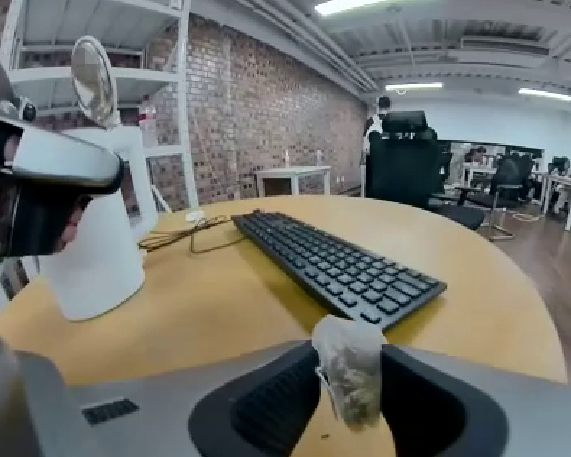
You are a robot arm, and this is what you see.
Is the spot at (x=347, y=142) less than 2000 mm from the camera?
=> no
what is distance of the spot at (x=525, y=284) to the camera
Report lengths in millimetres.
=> 161 mm
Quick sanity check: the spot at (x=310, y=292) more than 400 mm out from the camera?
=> no
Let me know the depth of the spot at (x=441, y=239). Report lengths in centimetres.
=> 32.2 cm
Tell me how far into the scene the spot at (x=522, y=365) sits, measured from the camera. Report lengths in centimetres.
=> 8.6 cm
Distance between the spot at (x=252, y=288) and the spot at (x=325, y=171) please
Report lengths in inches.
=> 107.2 in
